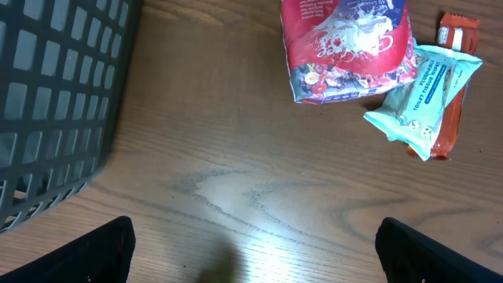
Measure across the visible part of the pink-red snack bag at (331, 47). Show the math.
Physical size: about 13.2 cm
Endpoints: (287, 53), (412, 38)
Size in the image = sqrt((412 - 287)^2 + (53 - 38)^2) = 126 px
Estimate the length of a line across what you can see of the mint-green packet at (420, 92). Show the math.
Physical size: about 11.6 cm
Endpoints: (394, 139), (445, 49)
Size in the image = sqrt((445 - 394)^2 + (139 - 49)^2) = 103 px
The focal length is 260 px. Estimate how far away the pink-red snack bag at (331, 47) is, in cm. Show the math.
Depth = focal length * physical size / size in the image = 260 * 13.2 / 126 = 27.2 cm
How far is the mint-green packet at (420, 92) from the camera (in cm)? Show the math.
Depth = focal length * physical size / size in the image = 260 * 11.6 / 103 = 29.3 cm
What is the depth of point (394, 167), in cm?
32.8
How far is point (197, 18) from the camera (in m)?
0.332
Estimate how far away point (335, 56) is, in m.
0.266
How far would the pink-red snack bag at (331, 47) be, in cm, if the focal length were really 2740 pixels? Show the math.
Depth = focal length * physical size / size in the image = 2740 * 13.2 / 126 = 287.0 cm
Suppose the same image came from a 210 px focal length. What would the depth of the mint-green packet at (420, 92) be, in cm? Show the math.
Depth = focal length * physical size / size in the image = 210 * 11.6 / 103 = 23.7 cm
